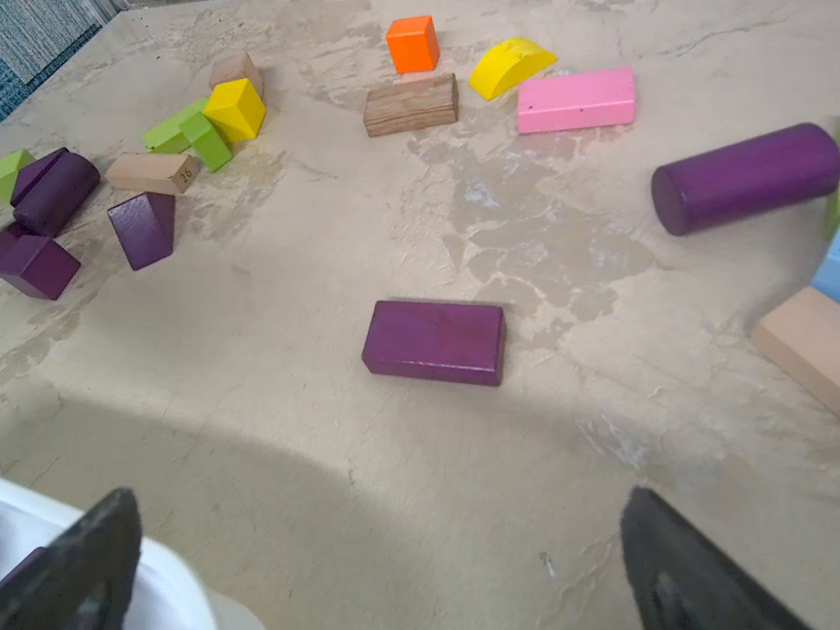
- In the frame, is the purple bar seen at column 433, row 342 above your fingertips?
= Yes
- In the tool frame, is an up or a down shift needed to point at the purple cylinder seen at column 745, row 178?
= up
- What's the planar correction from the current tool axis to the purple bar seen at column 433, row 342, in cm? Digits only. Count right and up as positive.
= 2.0, -4.0
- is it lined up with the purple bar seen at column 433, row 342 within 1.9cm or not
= No
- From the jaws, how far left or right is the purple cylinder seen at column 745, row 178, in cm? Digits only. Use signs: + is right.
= 14.6
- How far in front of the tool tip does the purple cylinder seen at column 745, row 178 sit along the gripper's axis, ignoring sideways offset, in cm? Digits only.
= 12.8
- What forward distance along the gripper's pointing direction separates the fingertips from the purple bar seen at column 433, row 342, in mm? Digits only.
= 109
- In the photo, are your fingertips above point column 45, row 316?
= No
